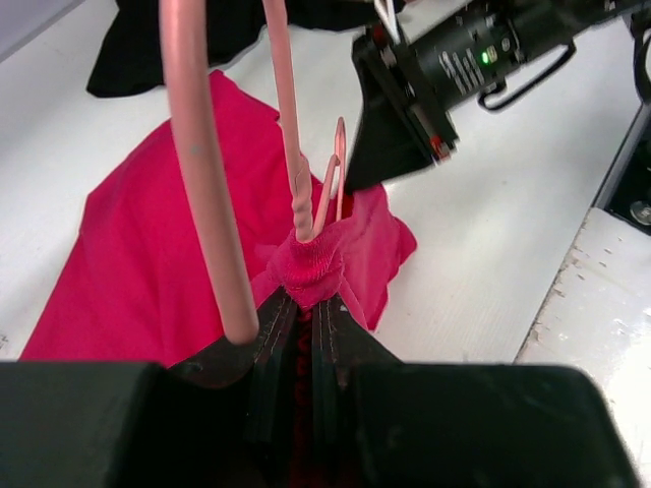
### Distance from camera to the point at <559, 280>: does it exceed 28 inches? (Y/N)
N

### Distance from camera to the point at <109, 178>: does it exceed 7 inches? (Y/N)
Y

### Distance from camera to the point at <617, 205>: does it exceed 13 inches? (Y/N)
Y

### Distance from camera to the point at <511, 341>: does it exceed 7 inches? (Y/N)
Y

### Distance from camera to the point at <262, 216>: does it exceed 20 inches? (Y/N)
N

